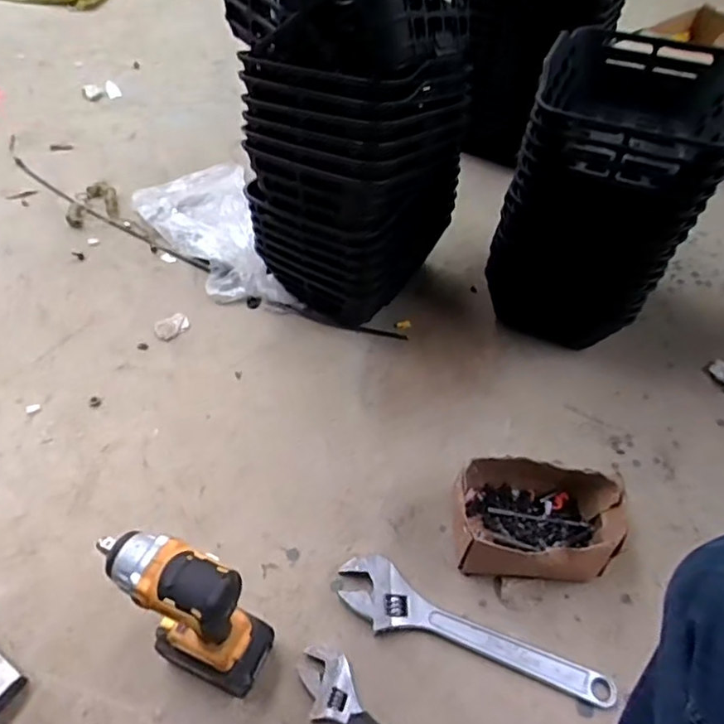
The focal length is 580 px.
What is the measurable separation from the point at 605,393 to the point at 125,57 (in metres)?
1.662

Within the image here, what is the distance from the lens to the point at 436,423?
951 millimetres

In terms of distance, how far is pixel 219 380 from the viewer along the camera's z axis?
0.983m

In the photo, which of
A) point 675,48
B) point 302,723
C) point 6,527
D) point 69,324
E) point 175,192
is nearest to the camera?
point 302,723

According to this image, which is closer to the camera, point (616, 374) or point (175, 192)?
point (616, 374)

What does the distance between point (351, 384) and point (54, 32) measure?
1651 millimetres

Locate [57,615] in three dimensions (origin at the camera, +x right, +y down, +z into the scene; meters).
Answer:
(-0.387, 0.323, 0.737)

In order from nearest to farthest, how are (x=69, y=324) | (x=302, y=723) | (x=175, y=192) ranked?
(x=302, y=723), (x=69, y=324), (x=175, y=192)

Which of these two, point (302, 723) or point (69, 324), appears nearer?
point (302, 723)

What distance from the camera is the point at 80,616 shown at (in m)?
0.739

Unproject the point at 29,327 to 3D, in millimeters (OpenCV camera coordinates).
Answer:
(-595, -61, 1039)

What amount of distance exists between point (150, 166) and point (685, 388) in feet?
3.988

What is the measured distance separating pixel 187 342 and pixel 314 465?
0.339 m

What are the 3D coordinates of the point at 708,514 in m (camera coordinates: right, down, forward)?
(0.514, 0.226, 0.854)

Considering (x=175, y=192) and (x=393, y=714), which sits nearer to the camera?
(x=393, y=714)

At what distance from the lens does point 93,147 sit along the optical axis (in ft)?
4.620

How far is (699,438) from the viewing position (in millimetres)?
938

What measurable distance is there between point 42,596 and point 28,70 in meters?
1.536

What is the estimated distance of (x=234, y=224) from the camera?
3.566ft

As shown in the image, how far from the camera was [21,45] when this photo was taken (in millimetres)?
1752

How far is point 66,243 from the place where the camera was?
118.1 cm

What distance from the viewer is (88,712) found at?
2.209 feet

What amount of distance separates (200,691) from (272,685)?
8.5 centimetres
